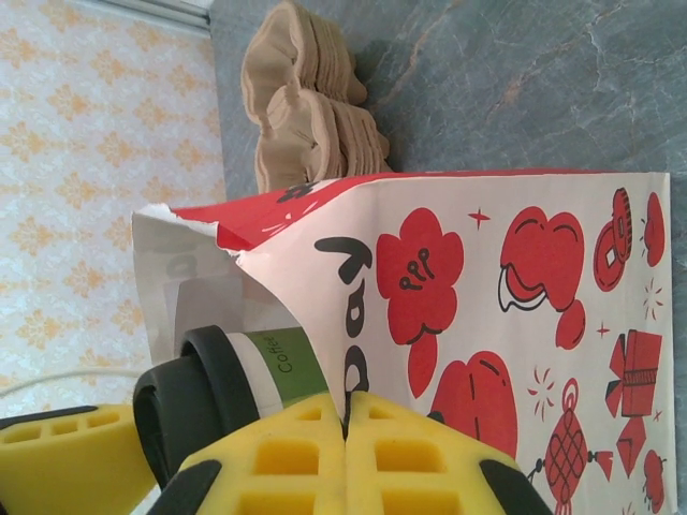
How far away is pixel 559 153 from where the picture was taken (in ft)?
0.98

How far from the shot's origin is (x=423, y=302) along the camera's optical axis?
122mm

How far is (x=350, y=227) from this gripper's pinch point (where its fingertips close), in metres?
0.04

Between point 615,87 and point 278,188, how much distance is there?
0.27 meters

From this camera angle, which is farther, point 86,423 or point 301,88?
point 301,88

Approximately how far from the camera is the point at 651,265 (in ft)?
0.77

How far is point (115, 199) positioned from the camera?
0.71 metres

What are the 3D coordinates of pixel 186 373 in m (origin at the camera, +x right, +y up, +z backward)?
(-0.049, -0.036, -0.127)

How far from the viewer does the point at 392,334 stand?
0.374 ft

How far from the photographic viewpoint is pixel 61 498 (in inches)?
5.57

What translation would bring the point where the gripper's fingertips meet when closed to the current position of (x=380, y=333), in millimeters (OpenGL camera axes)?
(8, 14, -17)

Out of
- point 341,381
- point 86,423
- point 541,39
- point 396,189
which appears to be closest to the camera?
point 341,381

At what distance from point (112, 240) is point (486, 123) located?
0.63 meters

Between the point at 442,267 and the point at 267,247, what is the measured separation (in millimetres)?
57

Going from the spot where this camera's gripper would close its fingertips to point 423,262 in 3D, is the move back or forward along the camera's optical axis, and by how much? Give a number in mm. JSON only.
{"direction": "forward", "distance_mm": 29}

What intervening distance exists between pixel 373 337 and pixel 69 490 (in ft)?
0.40

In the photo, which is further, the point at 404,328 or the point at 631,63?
the point at 631,63

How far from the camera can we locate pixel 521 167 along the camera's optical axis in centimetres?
32.1

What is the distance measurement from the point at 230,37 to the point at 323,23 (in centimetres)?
36.5

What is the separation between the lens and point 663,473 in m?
0.24

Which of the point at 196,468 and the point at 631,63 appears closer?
the point at 196,468

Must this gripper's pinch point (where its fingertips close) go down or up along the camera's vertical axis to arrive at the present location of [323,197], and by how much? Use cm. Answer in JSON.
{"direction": "up", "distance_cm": 5.0}

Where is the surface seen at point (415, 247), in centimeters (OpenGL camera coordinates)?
(2.0, 0.2, -12.1)

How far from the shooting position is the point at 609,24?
26.8cm

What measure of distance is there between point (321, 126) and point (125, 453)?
0.859 ft

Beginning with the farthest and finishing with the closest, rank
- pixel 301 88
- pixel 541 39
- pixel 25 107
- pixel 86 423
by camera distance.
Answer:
pixel 25 107, pixel 301 88, pixel 541 39, pixel 86 423

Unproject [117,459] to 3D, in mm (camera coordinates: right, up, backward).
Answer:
(-82, -74, -149)
